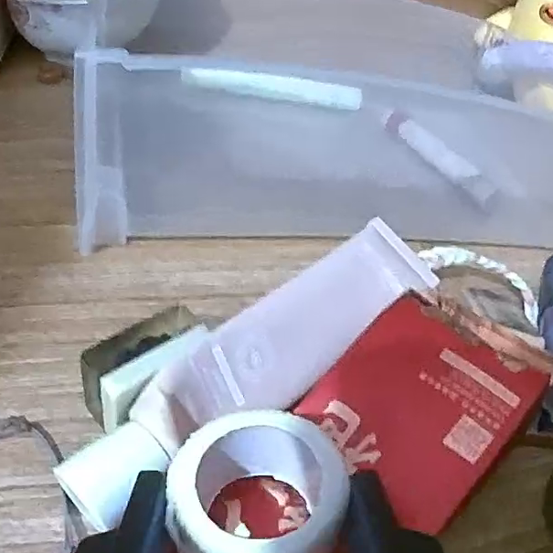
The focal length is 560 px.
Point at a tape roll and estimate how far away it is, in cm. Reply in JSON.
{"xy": [283, 446], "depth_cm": 12.4}
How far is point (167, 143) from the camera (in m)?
0.176
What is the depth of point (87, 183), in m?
0.177
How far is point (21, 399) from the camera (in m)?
0.155
